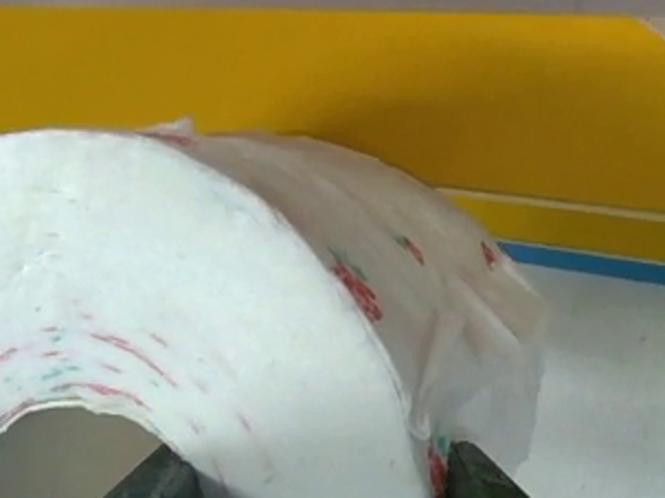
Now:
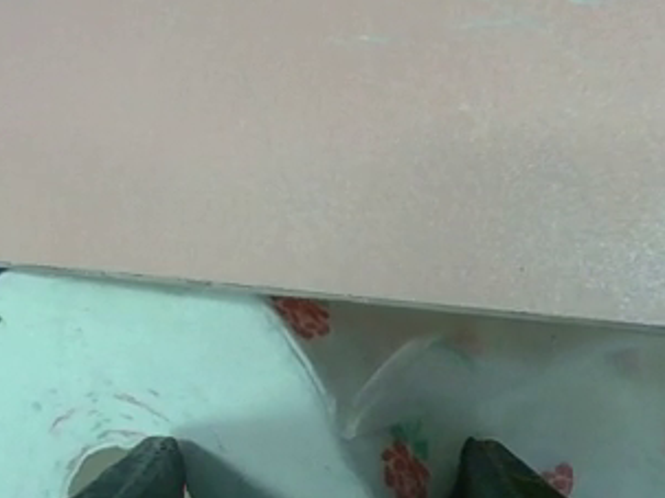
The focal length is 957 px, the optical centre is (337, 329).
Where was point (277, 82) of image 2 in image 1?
out of view
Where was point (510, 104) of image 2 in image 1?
out of view
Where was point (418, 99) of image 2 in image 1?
out of view
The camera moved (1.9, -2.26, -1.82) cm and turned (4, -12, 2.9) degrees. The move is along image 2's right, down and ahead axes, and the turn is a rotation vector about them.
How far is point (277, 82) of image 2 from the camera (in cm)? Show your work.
Same point in image 1: out of view, so can't triangulate
Depth ≈ 11.1 cm
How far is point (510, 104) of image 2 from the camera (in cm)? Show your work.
Same point in image 1: out of view, so can't triangulate
Depth ≈ 9.0 cm
